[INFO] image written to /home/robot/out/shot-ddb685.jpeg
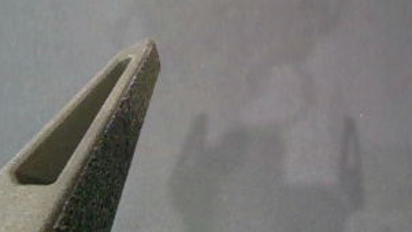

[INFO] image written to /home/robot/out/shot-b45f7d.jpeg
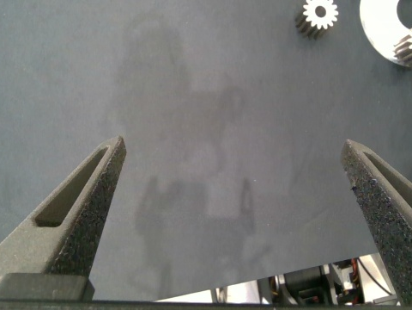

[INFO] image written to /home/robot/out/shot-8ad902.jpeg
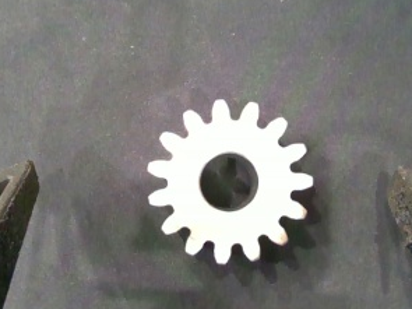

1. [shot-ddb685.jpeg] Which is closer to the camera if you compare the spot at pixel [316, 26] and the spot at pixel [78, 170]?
Looks like the spot at pixel [78, 170].
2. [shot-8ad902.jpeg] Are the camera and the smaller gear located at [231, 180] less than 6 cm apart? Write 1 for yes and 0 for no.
0
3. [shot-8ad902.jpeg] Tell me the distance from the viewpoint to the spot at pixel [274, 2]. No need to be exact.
15 cm or so.
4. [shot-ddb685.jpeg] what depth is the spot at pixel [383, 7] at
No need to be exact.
Depth: 31 cm.
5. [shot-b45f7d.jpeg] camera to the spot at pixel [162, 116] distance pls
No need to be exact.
33 cm or so.
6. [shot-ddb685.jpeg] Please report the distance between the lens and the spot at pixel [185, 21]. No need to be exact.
The camera is 32 cm from the spot at pixel [185, 21].
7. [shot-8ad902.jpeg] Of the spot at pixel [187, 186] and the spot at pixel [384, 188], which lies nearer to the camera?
The spot at pixel [187, 186], by the look of it.
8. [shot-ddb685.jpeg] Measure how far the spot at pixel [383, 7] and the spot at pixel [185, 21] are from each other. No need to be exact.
Approximately 15 cm.
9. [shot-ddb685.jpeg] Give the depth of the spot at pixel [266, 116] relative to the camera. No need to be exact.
About 32 cm from the camera.
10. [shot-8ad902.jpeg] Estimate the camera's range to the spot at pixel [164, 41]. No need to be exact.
It's roughly 15 cm from the lens.
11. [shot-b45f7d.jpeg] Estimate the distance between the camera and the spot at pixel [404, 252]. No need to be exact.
Maybe 8 cm.
